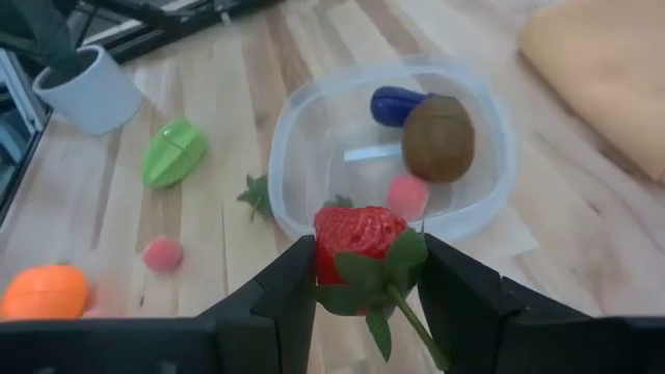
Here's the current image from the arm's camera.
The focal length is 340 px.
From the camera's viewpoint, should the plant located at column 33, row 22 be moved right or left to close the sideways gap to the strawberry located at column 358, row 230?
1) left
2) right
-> 2
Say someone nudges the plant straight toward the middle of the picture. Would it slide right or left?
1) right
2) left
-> 1
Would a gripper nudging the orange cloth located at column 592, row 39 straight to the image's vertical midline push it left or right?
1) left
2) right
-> 1
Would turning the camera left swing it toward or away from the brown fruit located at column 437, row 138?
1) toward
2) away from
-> 2
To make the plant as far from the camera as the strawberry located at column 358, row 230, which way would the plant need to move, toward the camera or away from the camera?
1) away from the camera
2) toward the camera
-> 2
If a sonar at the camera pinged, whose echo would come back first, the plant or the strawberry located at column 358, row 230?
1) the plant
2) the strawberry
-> 2
